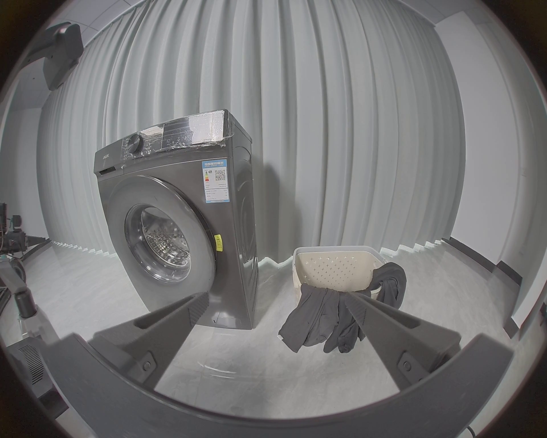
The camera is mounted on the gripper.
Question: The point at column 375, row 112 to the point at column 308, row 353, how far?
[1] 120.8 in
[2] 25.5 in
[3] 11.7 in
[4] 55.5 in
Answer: 4

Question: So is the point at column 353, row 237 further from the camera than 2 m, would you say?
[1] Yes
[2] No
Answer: 2

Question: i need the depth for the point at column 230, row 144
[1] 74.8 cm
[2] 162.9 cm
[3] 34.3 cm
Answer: 3

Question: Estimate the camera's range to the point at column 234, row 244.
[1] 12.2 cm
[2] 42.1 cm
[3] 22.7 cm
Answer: 2

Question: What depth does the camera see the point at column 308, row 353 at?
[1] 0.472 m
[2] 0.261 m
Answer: 1

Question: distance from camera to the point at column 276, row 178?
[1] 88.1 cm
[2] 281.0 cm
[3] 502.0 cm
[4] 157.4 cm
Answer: 1

